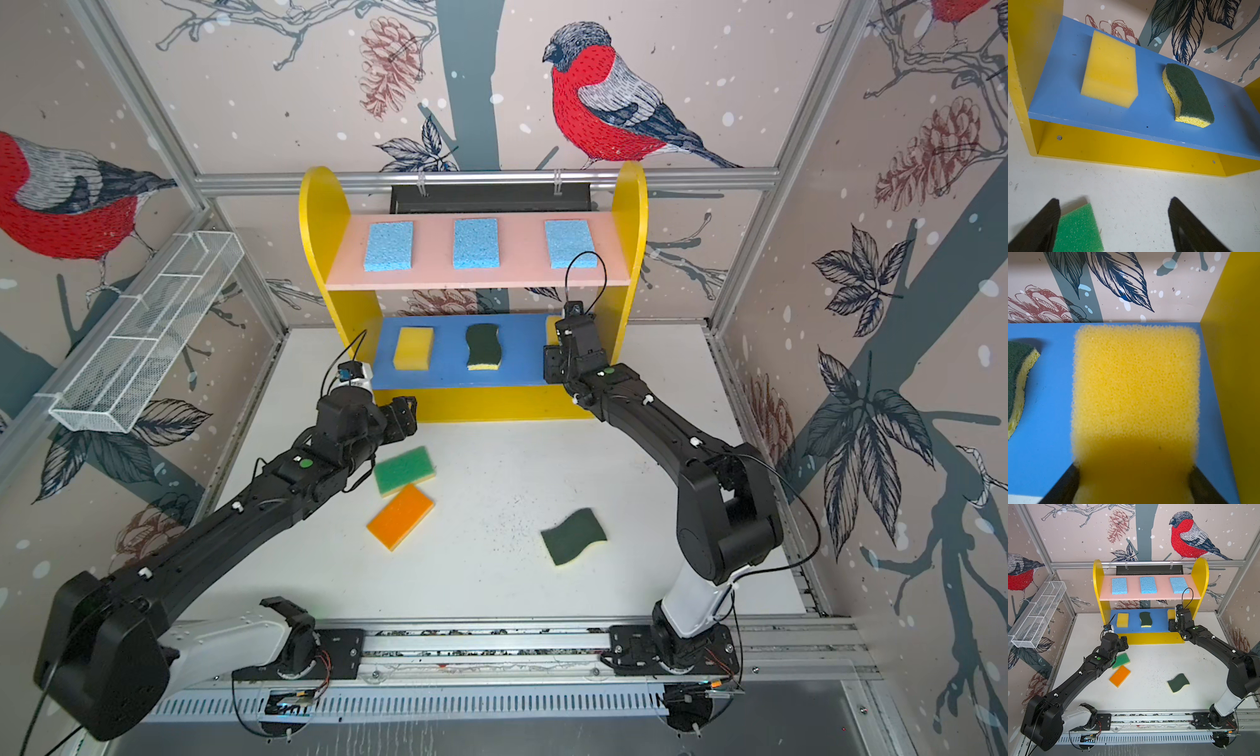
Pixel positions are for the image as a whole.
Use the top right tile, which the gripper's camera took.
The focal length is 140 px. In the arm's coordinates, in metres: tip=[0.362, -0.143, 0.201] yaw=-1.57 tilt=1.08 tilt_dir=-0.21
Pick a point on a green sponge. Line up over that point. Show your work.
Green sponge: at (1078, 229)
Spot straight below the gripper: (1074, 214)
Gap right in the image ≈ 0.010 m
Gap up in the image ≈ -0.019 m
Image right, in the arm's axes = (cos(yaw), sin(yaw)) = (cos(-1.57), sin(-1.57)) = (0.001, -1.000)
Image up, in the arm's axes = (-sin(yaw), cos(yaw)) = (1.000, 0.001)
Move = gap right * image right + gap up * image up = 0.010 * (0.001, -1.000) + (-0.019) * (1.000, 0.001) = (-0.019, -0.010) m
Goal = tip + move = (0.362, -0.143) + (-0.019, -0.010) = (0.343, -0.153) m
Distance to move = sqrt((-0.019)^2 + (-0.010)^2) = 0.021 m
Lined up to begin with (within 0.02 m)? 0.021 >= 0.02, so no
